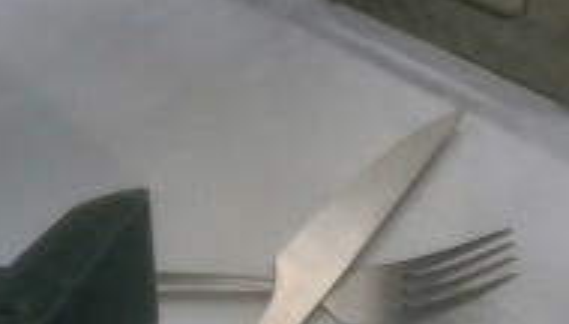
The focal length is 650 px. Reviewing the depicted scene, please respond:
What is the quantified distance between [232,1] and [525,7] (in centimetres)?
15.7

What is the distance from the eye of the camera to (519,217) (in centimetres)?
22.3

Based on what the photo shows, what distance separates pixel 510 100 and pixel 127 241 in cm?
21.2

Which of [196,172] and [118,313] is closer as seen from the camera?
[118,313]

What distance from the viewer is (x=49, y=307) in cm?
6.9

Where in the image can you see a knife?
(324, 259)

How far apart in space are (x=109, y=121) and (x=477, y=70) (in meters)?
0.16

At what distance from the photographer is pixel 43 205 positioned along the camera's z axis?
10.26 inches

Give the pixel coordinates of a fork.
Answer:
[408, 280]

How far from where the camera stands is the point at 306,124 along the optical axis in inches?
10.65

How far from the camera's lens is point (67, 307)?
7.1cm

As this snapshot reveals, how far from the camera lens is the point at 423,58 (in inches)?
11.37

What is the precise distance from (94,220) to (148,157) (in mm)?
185

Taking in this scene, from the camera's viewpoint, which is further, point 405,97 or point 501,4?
point 405,97

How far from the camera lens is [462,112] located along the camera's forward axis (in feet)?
0.83

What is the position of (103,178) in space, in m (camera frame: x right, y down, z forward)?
(-0.072, 0.007, 0.266)

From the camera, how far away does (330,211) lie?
0.758ft

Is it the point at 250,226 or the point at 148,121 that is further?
the point at 148,121

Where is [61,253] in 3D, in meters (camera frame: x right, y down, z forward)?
(-0.027, 0.011, 0.080)
